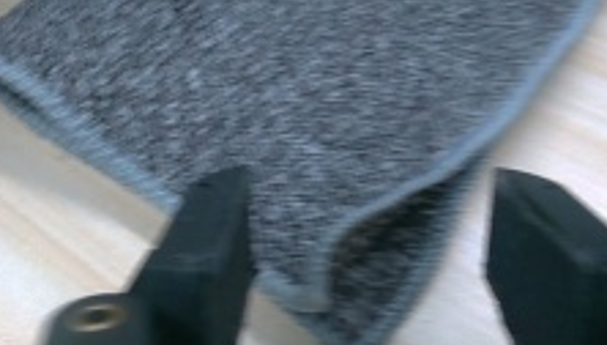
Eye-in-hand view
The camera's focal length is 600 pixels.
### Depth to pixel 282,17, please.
0.182 m

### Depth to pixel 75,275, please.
0.154 m

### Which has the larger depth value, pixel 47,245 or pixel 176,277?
pixel 47,245

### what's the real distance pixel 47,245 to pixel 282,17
0.094 m

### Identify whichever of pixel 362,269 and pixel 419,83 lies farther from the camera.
pixel 419,83

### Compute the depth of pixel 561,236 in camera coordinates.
0.075 m

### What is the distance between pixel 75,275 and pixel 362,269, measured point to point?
0.074 m

